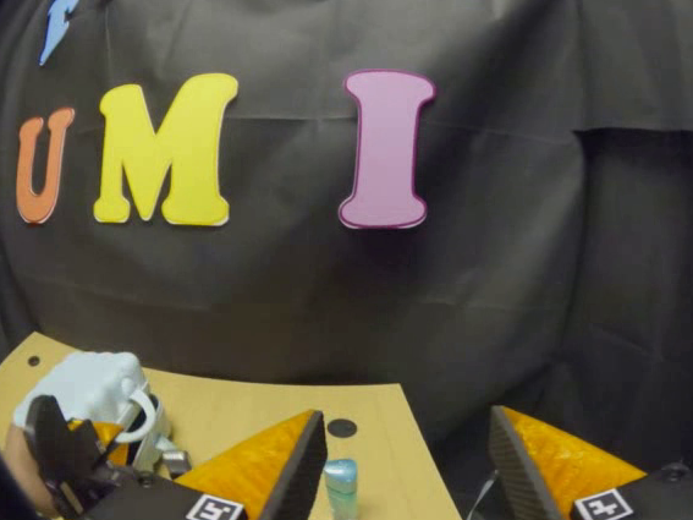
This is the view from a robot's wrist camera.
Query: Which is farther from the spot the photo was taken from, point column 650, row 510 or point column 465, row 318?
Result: point column 465, row 318
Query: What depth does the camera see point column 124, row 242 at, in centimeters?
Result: 74.4 cm
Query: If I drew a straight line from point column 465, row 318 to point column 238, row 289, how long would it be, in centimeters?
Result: 45.9 cm
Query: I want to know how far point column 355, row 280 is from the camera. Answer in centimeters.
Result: 76.3 cm
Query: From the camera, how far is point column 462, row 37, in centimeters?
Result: 65.9 cm
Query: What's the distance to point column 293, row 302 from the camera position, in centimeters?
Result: 76.7 cm
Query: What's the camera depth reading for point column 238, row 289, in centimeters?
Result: 75.4 cm
